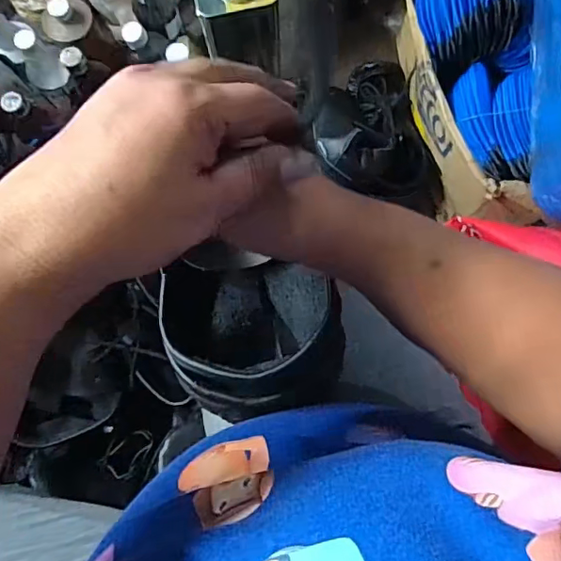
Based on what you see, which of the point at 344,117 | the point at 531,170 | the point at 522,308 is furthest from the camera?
the point at 344,117

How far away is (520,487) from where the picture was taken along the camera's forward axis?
19.3 cm

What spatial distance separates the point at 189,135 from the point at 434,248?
13.1 cm

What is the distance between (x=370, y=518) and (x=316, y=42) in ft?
2.71

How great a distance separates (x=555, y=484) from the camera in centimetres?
19.0

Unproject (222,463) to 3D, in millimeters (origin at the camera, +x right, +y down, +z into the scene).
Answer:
(-32, 100, 298)

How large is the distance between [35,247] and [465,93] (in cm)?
60.1

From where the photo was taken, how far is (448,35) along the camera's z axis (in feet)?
2.02

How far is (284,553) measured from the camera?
20.0 centimetres

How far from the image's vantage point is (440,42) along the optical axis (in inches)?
24.46

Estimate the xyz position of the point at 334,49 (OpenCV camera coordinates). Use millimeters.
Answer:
(92, -392, 857)

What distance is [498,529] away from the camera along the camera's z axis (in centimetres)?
17.9

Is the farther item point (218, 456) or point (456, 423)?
point (456, 423)

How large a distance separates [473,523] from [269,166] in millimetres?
151

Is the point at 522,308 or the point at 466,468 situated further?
the point at 522,308

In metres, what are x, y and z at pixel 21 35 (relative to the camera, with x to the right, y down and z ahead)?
(-0.354, -0.336, 0.696)

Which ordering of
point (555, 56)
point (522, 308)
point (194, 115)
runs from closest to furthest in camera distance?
point (194, 115) < point (522, 308) < point (555, 56)

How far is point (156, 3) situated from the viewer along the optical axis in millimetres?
772

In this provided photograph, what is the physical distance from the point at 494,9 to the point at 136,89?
0.57m

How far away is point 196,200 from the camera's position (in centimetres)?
19.9

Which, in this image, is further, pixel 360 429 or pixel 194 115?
pixel 360 429

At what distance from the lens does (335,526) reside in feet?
0.65
